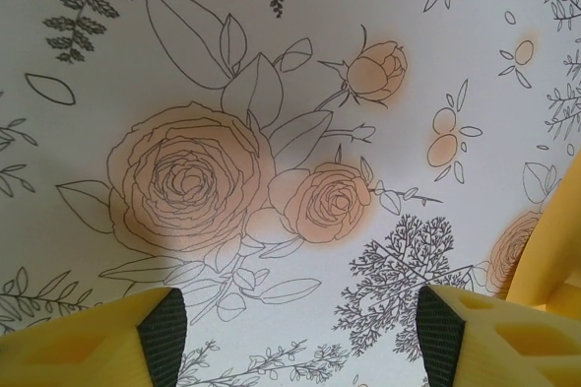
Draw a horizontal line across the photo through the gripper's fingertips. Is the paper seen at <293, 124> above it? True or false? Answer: true
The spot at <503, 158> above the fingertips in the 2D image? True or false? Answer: true
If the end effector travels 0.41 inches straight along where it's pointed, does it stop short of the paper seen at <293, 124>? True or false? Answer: true
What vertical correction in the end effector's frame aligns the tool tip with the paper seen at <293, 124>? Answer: up 1.5 inches
